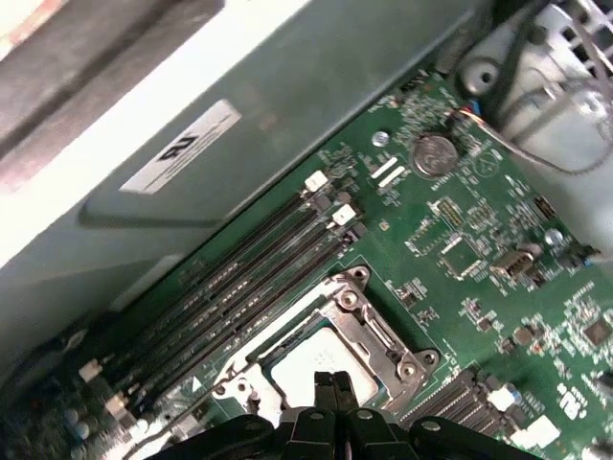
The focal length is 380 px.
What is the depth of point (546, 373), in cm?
19.2
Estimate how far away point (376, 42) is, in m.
0.12
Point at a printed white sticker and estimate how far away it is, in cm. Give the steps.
Pixel: (222, 115)
Endpoints: (134, 192), (232, 107)
Apparent span = √((232 − 134)² + (192 − 107)²) = 130 px
Real span ≈ 3.0 cm
Depth = focal length × real span / apparent span = 380 × 3.0 / 130 = 8.8 cm
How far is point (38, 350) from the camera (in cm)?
16.4
